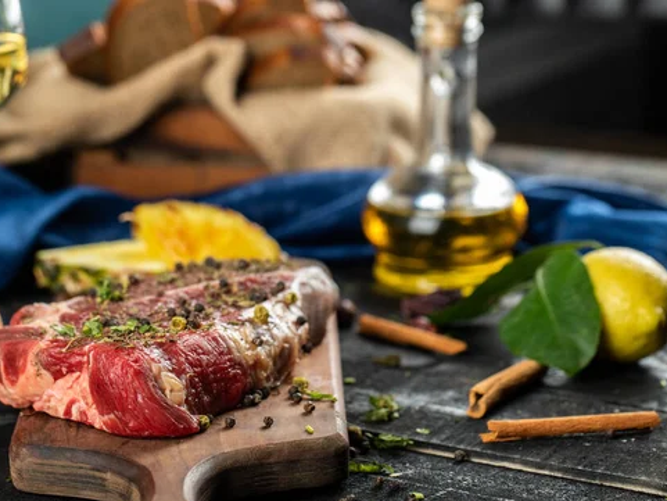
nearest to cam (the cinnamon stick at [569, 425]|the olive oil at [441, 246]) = cinnamon stick
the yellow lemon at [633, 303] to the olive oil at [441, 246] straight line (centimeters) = 13.6
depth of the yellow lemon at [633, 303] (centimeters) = 82.9
